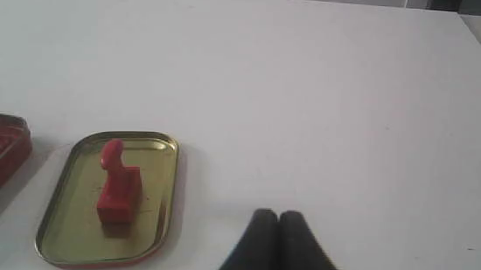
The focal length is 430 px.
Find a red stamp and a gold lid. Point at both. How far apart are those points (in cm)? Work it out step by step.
Red stamp: pixel (114, 189), depth ≈ 31.9 cm
Gold lid: pixel (74, 237), depth ≈ 31.0 cm
Offset across the image ≈ 4.1 cm
Depth offset = 31.9 − 31.0 = 0.9 cm
Total distance = √(offset across the image² + depth offset²) = √(4.1² + 0.9²) = 4.2 cm
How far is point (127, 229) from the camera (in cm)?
31.8
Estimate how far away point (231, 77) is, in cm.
49.6
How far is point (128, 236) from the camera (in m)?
0.313
